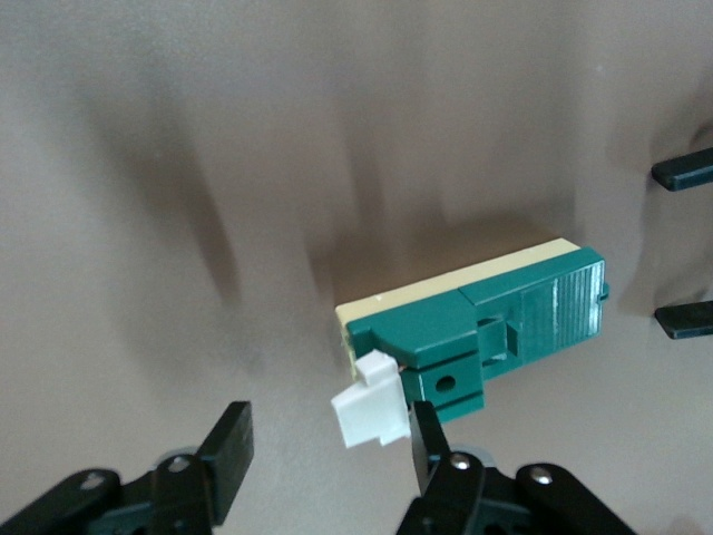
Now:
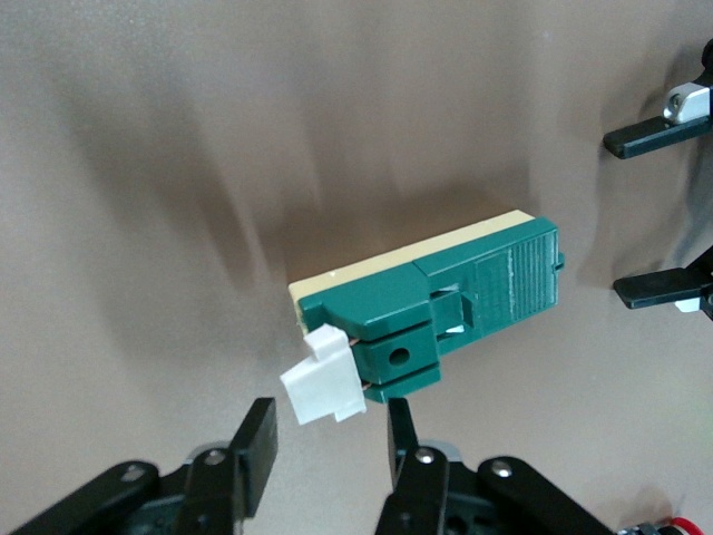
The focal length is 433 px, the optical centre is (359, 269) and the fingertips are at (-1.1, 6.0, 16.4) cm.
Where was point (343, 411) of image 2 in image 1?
[388, 435]
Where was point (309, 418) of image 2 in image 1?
[355, 441]
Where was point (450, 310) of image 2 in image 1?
[495, 338]
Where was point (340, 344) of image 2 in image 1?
[389, 371]
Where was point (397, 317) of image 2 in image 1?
[445, 346]
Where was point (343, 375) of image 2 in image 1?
[391, 400]
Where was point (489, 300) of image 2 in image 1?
[533, 329]
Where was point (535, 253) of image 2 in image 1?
[580, 284]
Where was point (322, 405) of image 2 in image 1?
[369, 429]
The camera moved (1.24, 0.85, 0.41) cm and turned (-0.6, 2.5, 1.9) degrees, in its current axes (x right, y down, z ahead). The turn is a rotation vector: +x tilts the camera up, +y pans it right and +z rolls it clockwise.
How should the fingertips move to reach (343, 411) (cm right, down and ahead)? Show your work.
Match in image 1: (388, 435)
Lens distortion: small
Corrected for the turn = (388, 435) rotated by (0.6, -2.5, -1.9) degrees = (374, 429)
Parallax in x = 374 - 343 = 31 px
Pixels from centre = 374 - 359 = 15 px
Depth = (focal length × move right - pixels from centre × move ahead) / parallax = (433 × 1.24 - 15 × 0.41) / 31 = (536.92 - 6.15) / 31 = 530.77 / 31 = 17.1 cm
Right of the camera = (x - centre x) × depth / focal length = (343 - 359) × 17.1 / 433 = -0.6 cm
Down from the camera = (y - centre y) × depth / focal length = (411 - 269) × 17.1 / 433 = 5.6 cm
Offset = (right, down, depth) - fingertips = (-0.6, 5.6, 17.1) - (-1.1, 6.0, 16.4) = (0.5, -0.4, 0.7) cm
Would the fingertips close on that exact spot? maybe
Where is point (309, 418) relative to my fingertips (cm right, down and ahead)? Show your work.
Match in image 1: (355, 441)
Lens distortion: small
Corrected for the turn = (355, 441) rotated by (0.6, -2.5, -1.9) degrees = (342, 436)
Parallax in x = 342 - 309 = 33 px
Pixels from centre = 342 - 359 = -17 px
Depth = (focal length × move right - pixels from centre × move ahead) / parallax = (433 × 1.24 - (-17) × 0.41) / 33 = (536.92 - (-6.97)) / 33 = 543.89 / 33 = 16.5 cm
Right of the camera = (x - centre x) × depth / focal length = (309 - 359) × 16.5 / 433 = -1.9 cm
Down from the camera = (y - centre y) × depth / focal length = (418 - 269) × 16.5 / 433 = 5.7 cm
Offset = (right, down, depth) - fingertips = (-1.9, 5.7, 16.5) - (-1.1, 6.0, 16.4) = (-0.8, -0.3, 0.1) cm
Would the fingertips close on that exact spot? yes
